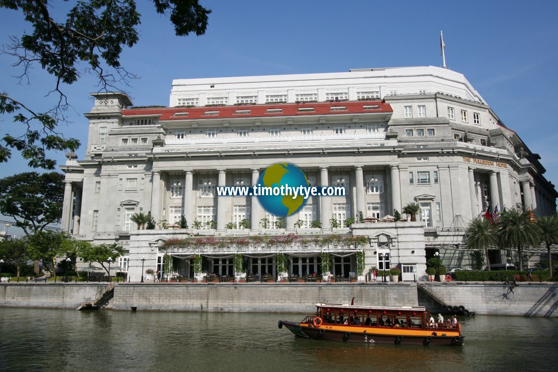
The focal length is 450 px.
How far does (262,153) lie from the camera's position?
69240 millimetres

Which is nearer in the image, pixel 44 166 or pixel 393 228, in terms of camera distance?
pixel 44 166

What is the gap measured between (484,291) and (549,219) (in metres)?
13.5

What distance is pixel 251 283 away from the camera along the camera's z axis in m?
49.2

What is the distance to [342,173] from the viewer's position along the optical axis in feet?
234

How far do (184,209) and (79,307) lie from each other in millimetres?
23203

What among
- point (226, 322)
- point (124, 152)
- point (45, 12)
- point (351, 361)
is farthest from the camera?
point (124, 152)

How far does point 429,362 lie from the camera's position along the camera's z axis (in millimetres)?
28123

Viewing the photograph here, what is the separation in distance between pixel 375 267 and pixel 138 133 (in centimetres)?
4853

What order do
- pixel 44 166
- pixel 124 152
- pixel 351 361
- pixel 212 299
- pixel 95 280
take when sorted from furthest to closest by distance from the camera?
pixel 124 152, pixel 95 280, pixel 212 299, pixel 351 361, pixel 44 166

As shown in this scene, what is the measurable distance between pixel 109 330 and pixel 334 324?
18.9 meters

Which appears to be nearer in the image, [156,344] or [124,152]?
[156,344]

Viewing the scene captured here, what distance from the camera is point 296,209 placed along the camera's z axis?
69.0 meters

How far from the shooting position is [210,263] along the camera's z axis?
58.9m

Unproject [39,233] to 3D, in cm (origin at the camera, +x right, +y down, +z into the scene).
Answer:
(-3518, 695, 6555)

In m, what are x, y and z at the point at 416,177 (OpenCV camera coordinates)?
(21.82, -1.41, 70.48)

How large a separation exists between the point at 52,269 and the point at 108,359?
4621 cm

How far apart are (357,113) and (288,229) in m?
23.7

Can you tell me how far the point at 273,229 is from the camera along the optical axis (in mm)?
62460

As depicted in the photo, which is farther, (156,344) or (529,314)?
(529,314)

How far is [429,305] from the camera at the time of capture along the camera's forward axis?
158 ft

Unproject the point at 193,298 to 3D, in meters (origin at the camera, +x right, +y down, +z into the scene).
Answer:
(-9.54, 12.56, 49.58)

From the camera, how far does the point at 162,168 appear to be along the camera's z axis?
70670mm
